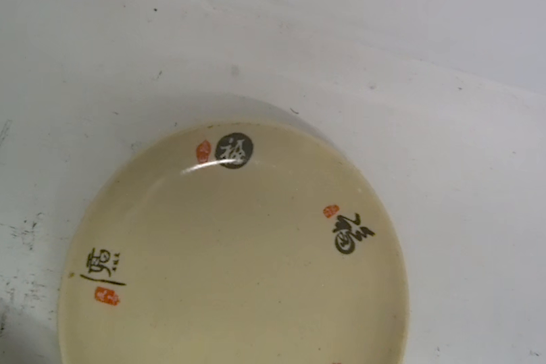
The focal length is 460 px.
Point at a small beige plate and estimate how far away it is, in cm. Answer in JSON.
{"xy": [233, 291], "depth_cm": 20.6}
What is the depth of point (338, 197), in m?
0.222
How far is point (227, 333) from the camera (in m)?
0.202
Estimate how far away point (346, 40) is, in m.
0.252
